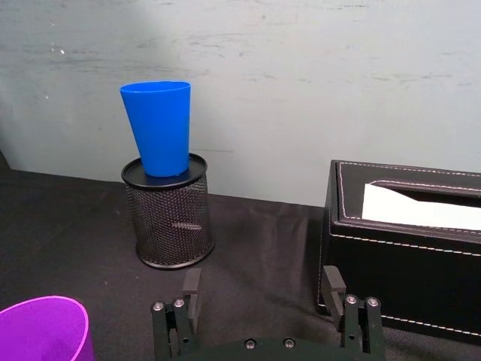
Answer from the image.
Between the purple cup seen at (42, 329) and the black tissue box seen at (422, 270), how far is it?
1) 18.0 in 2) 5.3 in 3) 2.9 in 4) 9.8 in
4
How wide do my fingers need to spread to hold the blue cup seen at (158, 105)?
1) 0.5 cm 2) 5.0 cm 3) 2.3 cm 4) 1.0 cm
2
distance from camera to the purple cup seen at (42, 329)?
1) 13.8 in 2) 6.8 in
2
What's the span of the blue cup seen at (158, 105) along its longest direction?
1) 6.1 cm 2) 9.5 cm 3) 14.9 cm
2
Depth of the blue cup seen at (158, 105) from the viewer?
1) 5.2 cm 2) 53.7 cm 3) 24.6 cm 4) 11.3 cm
3
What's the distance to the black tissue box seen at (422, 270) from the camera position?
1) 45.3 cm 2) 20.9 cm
2
